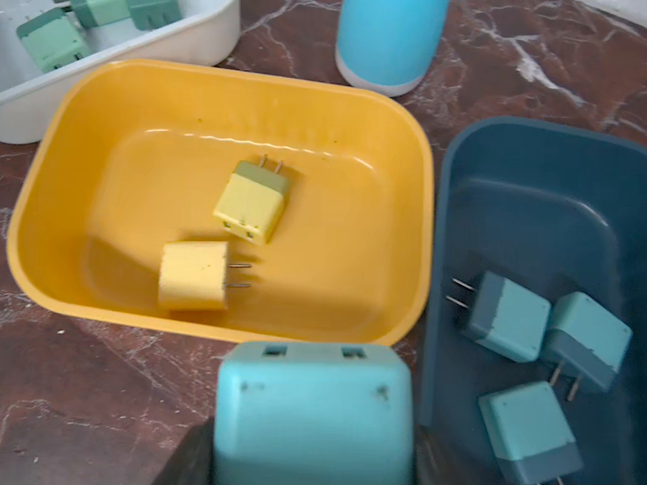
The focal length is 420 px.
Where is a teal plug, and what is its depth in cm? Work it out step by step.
Location: (52, 39)
Opposite edges: (29, 53), (77, 27)
Span in the image = √((77 − 29)² + (53 − 27)²) = 55 px
Actual span ≈ 4.2 cm
Depth = focal length × actual span / span in the image = 420 × 4.2 / 55 = 32.1 cm
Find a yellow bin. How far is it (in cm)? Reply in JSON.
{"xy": [155, 129], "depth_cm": 33.3}
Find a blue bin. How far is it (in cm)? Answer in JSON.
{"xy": [566, 211], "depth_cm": 32.2}
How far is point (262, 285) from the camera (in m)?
0.294
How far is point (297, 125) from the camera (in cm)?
31.8
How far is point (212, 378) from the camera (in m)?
0.275
